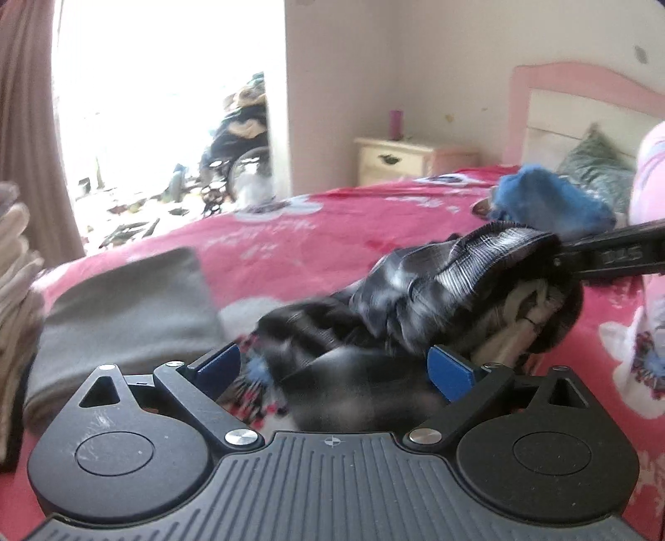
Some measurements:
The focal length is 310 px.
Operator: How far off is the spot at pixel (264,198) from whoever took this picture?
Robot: 1.84m
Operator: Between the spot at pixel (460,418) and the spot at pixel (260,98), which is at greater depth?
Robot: The spot at pixel (260,98)
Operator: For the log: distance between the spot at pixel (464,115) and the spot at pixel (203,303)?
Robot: 1.63m
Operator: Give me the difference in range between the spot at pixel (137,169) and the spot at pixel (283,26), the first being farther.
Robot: 0.96m
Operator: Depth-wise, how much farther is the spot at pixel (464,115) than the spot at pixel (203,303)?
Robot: 1.10m
